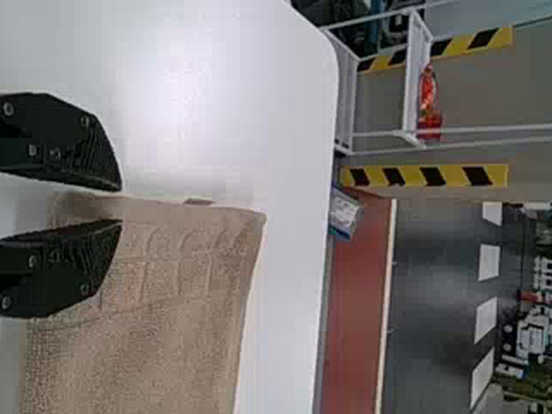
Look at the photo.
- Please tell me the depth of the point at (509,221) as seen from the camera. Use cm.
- 801.1 cm
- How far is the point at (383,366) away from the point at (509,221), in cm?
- 658.1 cm
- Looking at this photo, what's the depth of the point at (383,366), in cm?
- 284.4 cm
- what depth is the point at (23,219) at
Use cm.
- 19.2 cm
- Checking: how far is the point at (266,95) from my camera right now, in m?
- 0.342 m
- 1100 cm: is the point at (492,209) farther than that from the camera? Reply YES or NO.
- NO
